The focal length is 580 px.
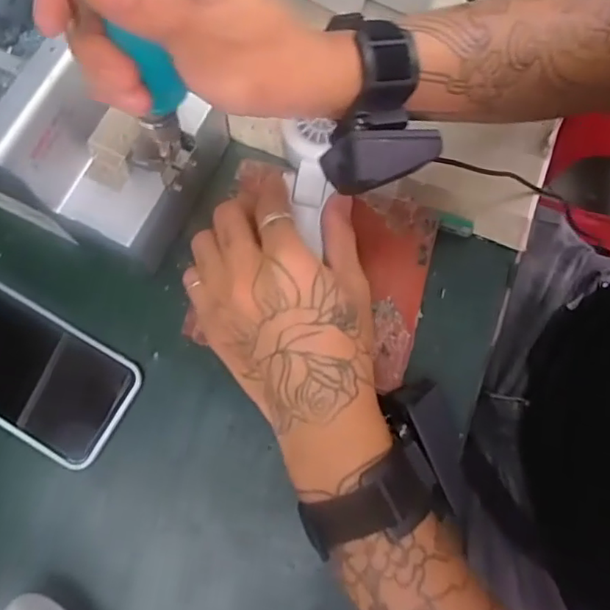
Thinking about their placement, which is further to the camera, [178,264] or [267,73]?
[178,264]

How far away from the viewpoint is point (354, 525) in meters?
0.330

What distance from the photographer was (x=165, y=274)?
0.421 metres

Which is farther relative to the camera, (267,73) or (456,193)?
(456,193)

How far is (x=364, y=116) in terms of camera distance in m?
0.299

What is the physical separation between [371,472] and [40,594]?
0.709 ft

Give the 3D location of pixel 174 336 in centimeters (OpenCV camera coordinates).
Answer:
(-9.2, 2.0, 41.3)

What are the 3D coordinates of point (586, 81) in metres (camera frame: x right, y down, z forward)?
(0.169, -0.135, 0.334)

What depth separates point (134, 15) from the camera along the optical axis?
186mm

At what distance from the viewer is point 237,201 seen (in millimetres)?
336

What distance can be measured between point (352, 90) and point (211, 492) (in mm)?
271

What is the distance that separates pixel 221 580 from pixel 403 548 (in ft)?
0.460

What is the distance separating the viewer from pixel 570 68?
1.066 feet

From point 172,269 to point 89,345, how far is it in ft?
0.250

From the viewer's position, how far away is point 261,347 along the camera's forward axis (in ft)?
1.028

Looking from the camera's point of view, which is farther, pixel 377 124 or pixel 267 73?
pixel 377 124

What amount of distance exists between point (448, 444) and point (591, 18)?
0.905 ft

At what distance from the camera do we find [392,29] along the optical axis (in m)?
0.283

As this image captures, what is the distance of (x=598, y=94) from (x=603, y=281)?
9.82 inches

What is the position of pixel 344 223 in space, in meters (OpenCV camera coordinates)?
(0.024, -0.051, 0.347)

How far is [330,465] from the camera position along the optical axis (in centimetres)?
31.4

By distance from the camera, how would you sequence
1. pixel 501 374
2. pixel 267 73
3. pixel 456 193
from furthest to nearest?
pixel 501 374
pixel 456 193
pixel 267 73

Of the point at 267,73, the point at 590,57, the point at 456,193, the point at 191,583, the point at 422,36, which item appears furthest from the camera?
the point at 456,193
